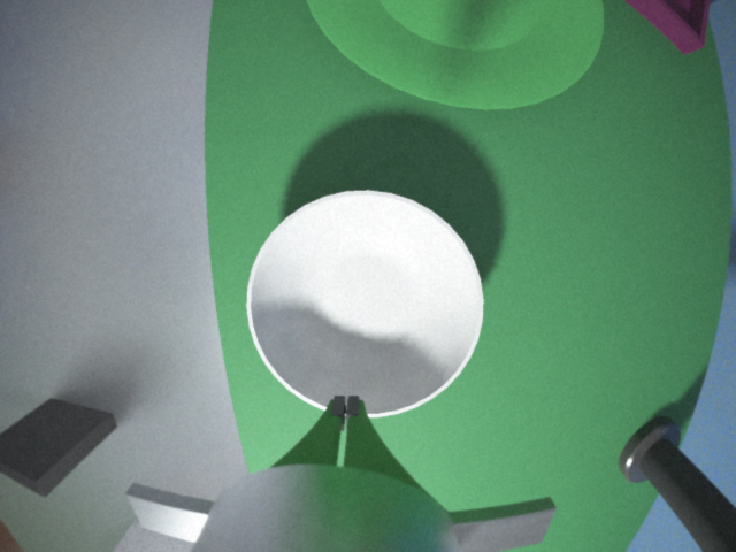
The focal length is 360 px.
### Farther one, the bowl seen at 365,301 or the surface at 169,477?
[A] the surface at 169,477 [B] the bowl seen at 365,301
[A]

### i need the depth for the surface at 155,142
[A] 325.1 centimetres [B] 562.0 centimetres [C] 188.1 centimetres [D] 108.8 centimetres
[D]

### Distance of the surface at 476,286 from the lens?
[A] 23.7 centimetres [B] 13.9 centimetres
[A]

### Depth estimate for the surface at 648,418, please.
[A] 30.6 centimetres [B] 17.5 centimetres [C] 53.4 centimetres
[A]

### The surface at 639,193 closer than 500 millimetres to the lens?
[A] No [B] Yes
[B]

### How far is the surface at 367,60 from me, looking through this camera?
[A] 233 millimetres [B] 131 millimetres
[A]

